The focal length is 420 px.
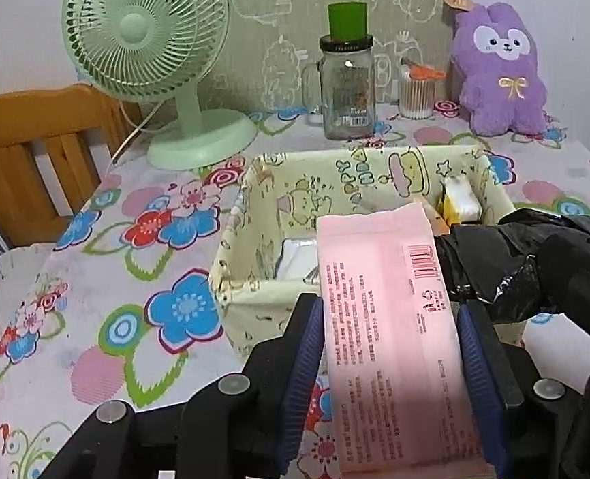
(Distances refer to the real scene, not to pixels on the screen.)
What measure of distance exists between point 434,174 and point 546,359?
7.07 inches

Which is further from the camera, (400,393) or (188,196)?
(188,196)

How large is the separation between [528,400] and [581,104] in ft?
2.637

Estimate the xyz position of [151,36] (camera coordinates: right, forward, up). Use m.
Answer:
(-0.173, 0.416, 0.219)

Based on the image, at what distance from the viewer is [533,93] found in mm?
504

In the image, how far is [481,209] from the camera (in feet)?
0.980

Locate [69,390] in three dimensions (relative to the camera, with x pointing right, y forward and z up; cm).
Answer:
(-19.9, 30.7, -13.0)

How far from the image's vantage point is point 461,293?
120 millimetres

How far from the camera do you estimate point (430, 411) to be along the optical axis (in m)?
0.100

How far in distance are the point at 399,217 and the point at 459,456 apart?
80 millimetres

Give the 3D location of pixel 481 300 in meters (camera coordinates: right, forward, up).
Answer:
(0.056, 0.119, -0.020)

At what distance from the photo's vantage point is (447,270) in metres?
0.126

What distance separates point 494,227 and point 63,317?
40.0 centimetres

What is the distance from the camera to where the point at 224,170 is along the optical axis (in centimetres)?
55.5

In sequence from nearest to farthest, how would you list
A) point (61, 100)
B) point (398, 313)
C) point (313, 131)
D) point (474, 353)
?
1. point (474, 353)
2. point (398, 313)
3. point (313, 131)
4. point (61, 100)

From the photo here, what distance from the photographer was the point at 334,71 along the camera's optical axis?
0.518 meters

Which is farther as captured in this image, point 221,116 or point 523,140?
point 221,116

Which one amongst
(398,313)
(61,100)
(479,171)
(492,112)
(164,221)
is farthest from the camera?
(61,100)

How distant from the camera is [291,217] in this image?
0.382 meters

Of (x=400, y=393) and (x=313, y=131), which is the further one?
(x=313, y=131)

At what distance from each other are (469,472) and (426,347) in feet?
0.124

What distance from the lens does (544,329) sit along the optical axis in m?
0.283

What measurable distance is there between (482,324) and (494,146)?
497 millimetres
